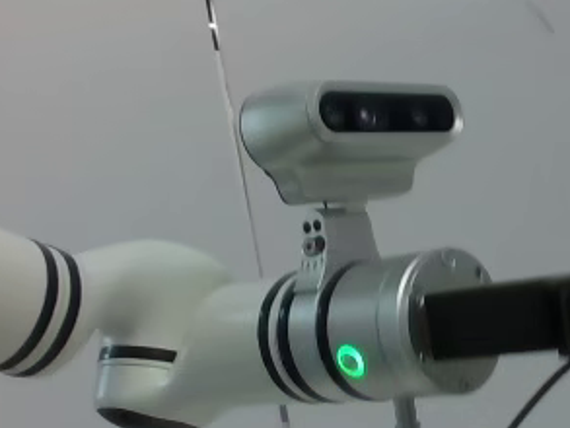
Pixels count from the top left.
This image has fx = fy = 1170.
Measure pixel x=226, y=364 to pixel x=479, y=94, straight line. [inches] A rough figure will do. Roughly 17 inches.
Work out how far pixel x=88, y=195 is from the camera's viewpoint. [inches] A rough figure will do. Roughly 33 inches.
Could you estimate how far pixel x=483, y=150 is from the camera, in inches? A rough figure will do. Roughly 34 inches.
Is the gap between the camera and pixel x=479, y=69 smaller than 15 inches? Nope.
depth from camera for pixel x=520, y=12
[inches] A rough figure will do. 35 inches or so.
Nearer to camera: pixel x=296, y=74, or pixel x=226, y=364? Should be pixel x=226, y=364.
